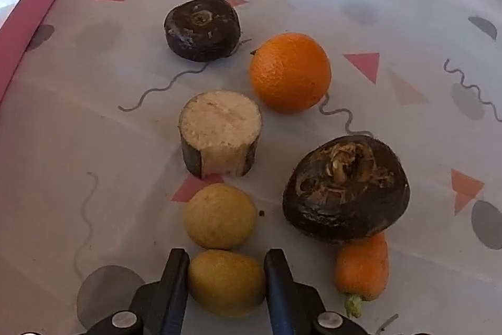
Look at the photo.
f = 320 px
The range from the camera to the cut cylinder located at (220,125) is 12.5 cm.
The depth of the carrot located at (362,269) is 10.6 cm.
The real-world width of the yellow-green ball located at (220,217) is close to 2.5 cm.
The straight-line distance between the cut cylinder located at (220,125) and the yellow-green ball located at (220,217) is 3.6 cm.
To fit around the cut cylinder located at (220,125), the fingers should spread 3.1 cm.
